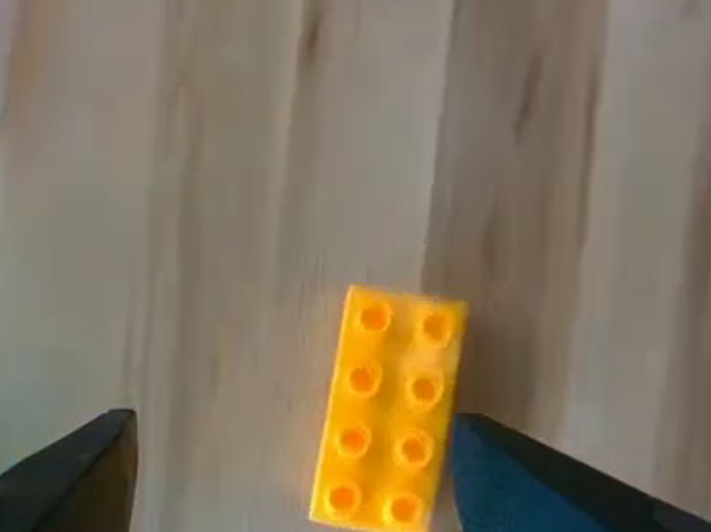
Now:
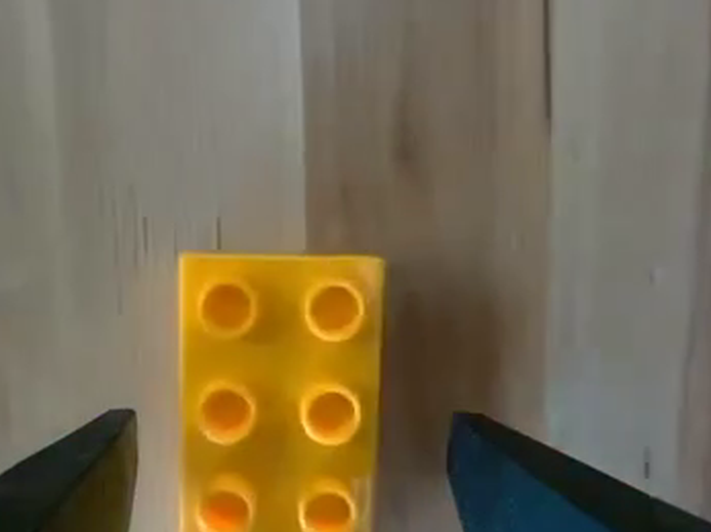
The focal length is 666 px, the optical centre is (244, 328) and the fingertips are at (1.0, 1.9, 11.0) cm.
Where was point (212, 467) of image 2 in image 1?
[353, 405]
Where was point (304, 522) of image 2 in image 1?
[399, 453]
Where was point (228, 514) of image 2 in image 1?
[354, 441]
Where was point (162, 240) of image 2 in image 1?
[333, 279]
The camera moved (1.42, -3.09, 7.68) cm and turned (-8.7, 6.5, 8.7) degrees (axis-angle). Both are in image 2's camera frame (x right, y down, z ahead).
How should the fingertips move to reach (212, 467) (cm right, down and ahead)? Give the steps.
Match in image 1: (353, 405)
Lens distortion: small
With the camera's turn undone = (353, 405) rotated by (8.7, -6.5, -8.7) degrees = (279, 292)
Parallax in y = 292 - 467 = -175 px
Pixels from centre = 292 - 328 = -36 px
Depth = (focal length * move down - pixels from centre * move ahead) / parallax = (666 * (-3.09) - (-36) * 7.68) / (-175) = (-2057.94 - (-276.48)) / (-175) = -1781.46 / (-175) = 10.2 cm
Right of the camera = (x - centre x) * depth / focal length = (212 - 244) * 10.2 / 666 = -0.5 cm
Down from the camera = (y - centre y) * depth / focal length = (467 - 328) * 10.2 / 666 = 2.1 cm
Offset = (right, down, depth) - fingertips = (-0.5, 2.1, 10.2) - (1.0, 1.9, 11.0) = (-1.5, 0.2, -0.8) cm
Between the fingers? yes
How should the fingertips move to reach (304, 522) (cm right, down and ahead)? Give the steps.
Match in image 1: (399, 453)
Lens distortion: small
With the camera's turn undone = (399, 453) rotated by (8.7, -6.5, -8.7) degrees = (329, 331)
Parallax in y = 331 - 522 = -191 px
Pixels from centre = 331 - 328 = 3 px
Depth = (focal length * move down - pixels from centre * move ahead) / parallax = (666 * (-3.09) - 3 * 7.68) / (-191) = (-2057.94 - 23.04) / (-191) = -2080.98 / (-191) = 10.9 cm
Right of the camera = (x - centre x) * depth / focal length = (304 - 244) * 10.9 / 666 = 1.0 cm
Down from the camera = (y - centre y) * depth / focal length = (522 - 328) * 10.9 / 666 = 3.2 cm
Offset = (right, down, depth) - fingertips = (1.0, 3.2, 10.9) - (1.0, 1.9, 11.0) = (0.0, 1.3, -0.1) cm
Between the fingers? maybe
